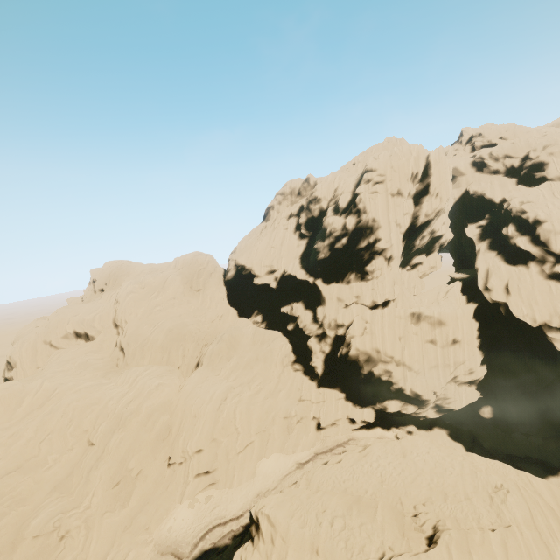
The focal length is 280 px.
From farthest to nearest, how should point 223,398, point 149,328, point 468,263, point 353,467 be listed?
point 468,263 > point 149,328 > point 223,398 > point 353,467

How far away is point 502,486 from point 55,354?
57.0m

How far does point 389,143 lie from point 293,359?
163 feet

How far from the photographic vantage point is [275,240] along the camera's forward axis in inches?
2149

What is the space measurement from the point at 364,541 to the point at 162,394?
89.4 ft

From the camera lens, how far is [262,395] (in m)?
39.4

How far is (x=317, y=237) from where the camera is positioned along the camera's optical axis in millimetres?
45750

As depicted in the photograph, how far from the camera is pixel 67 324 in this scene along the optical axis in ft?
152

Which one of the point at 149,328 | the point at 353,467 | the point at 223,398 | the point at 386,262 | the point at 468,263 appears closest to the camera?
the point at 353,467

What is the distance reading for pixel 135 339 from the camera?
43031 mm

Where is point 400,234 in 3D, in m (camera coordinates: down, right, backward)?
(-6.73, 17.63, -41.03)

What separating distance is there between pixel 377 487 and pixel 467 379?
74.1ft

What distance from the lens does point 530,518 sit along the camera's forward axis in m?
17.8

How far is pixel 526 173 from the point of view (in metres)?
46.1

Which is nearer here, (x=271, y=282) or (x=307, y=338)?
(x=307, y=338)

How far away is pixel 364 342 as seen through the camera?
36.5 meters

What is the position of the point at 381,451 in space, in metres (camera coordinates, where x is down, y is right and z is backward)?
(16.85, 9.99, -27.44)

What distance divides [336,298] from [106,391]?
32611 mm

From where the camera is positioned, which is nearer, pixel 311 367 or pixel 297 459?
pixel 297 459

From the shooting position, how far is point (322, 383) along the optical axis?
4144 centimetres

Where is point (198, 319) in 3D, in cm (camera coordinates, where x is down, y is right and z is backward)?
(723, -1487, -5088)

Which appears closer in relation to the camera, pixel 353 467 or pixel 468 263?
pixel 353 467

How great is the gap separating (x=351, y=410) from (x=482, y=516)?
22.5 meters
